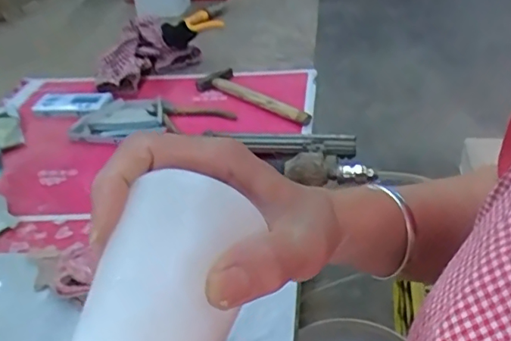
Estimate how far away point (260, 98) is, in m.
0.870
